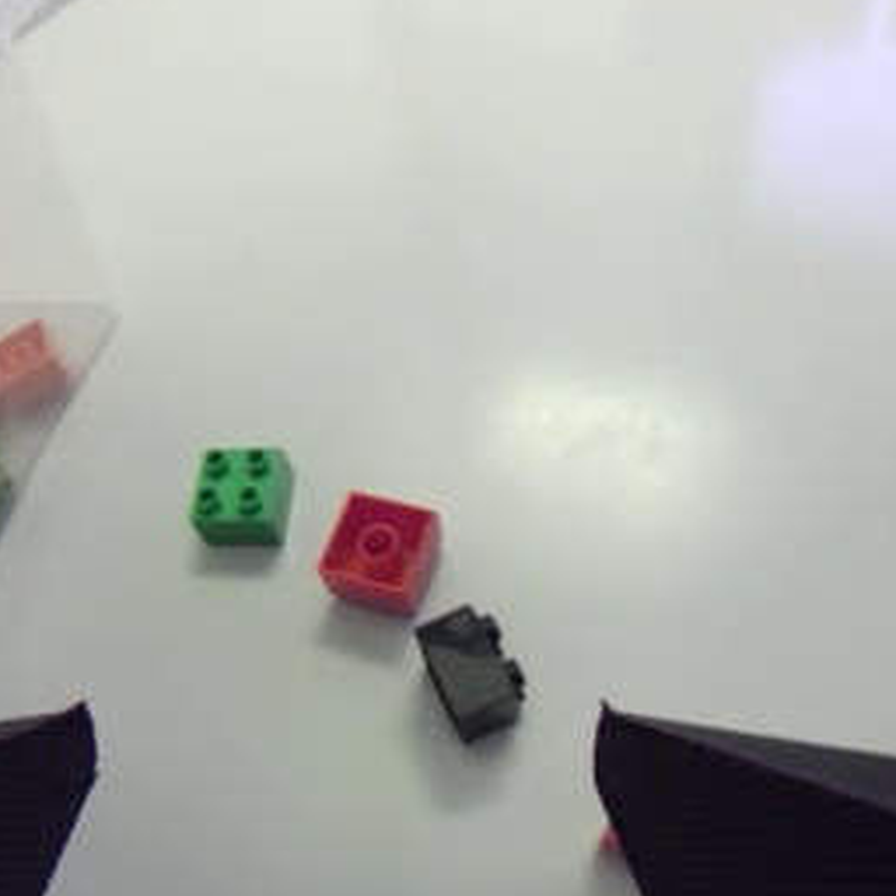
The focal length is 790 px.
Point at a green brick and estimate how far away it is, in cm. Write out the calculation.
Location: (243, 498)
Edge pixels: (194, 497), (292, 497)
Span in pixels = 292 - 194 = 98 px
True span ~ 3.6 cm
Distance from the camera = focal length * true span / span in pixels = 790 * 3.6 / 98 = 29.0 cm
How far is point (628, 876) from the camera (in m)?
0.212
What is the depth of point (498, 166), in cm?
37.8
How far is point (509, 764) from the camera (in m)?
0.238
